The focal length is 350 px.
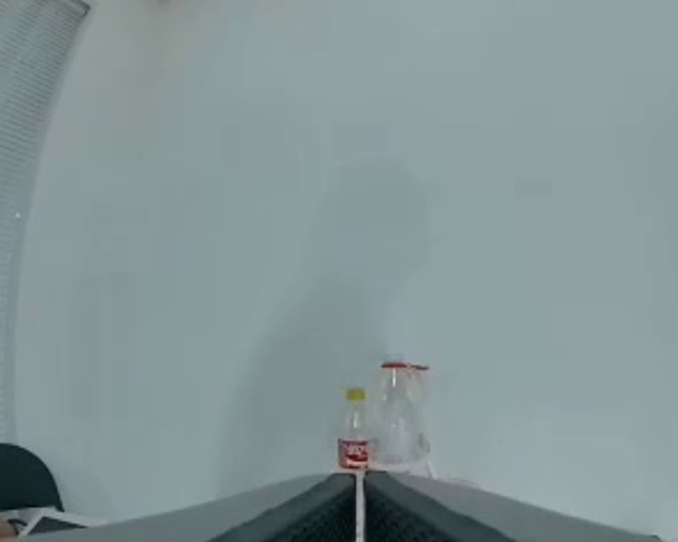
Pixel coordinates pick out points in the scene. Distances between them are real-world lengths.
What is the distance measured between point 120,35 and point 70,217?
0.898 meters

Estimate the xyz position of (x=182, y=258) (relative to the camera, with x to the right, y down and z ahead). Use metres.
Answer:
(-0.362, -0.033, 0.778)

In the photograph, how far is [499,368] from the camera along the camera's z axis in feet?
1.487

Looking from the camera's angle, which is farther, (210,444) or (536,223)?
(210,444)

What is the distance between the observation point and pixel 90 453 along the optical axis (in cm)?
73.1

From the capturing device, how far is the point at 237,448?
24.30 inches

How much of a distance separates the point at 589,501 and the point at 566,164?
0.503 m

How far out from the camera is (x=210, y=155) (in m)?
0.828

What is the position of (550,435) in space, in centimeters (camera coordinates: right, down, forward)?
(29.6, 22.8, 40.2)

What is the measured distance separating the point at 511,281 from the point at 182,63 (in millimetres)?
1188

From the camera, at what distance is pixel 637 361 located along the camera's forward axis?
364 millimetres

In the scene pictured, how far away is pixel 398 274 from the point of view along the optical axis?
0.551 m

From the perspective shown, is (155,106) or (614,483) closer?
(614,483)

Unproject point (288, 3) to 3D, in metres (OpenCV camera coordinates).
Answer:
(-0.150, -0.746, 0.851)

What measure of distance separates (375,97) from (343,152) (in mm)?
128

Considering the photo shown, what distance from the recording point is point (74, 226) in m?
0.894

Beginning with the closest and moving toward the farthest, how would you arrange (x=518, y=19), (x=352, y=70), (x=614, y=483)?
1. (x=614, y=483)
2. (x=518, y=19)
3. (x=352, y=70)

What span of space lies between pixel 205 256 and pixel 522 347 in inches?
25.63

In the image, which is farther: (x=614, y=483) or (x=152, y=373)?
(x=152, y=373)

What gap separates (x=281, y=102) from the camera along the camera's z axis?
0.757 metres

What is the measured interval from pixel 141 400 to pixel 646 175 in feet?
3.511

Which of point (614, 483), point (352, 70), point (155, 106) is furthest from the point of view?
point (155, 106)

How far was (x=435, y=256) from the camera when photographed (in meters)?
0.528
